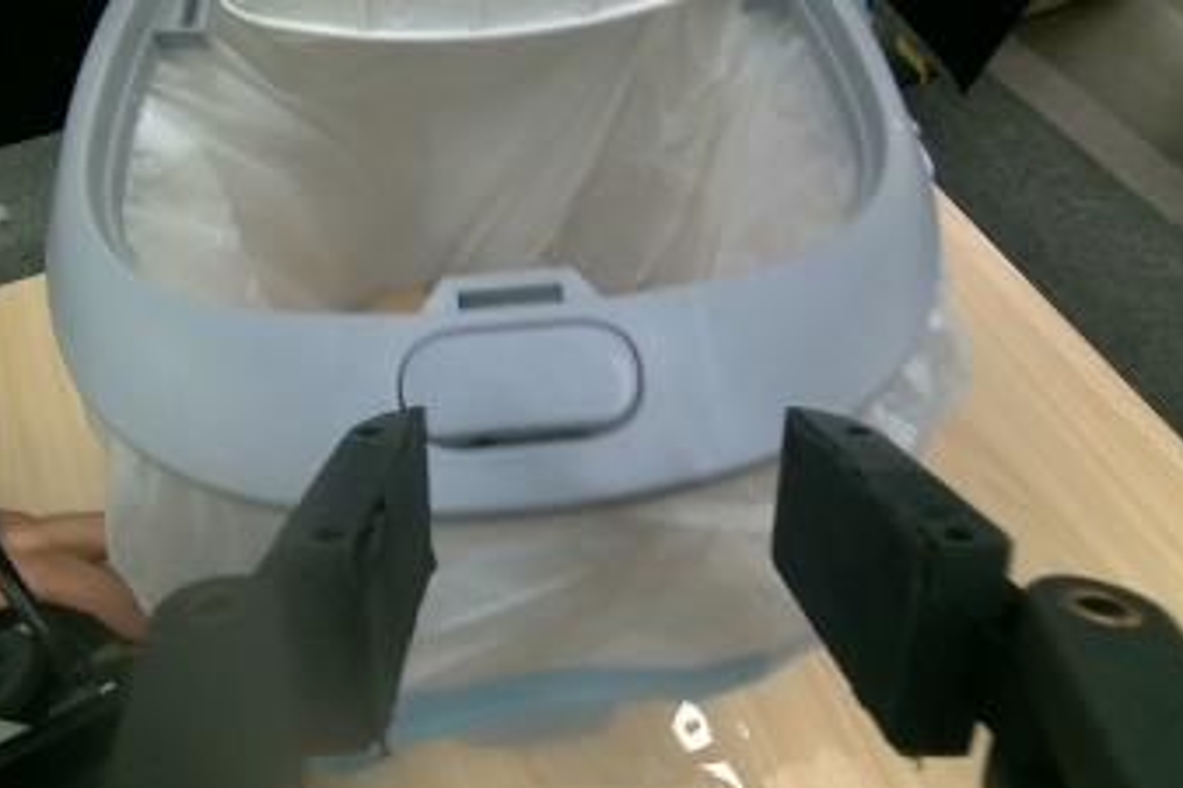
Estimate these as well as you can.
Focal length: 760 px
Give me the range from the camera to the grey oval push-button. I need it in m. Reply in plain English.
Around 0.131 m.
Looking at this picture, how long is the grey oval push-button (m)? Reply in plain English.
0.040 m.
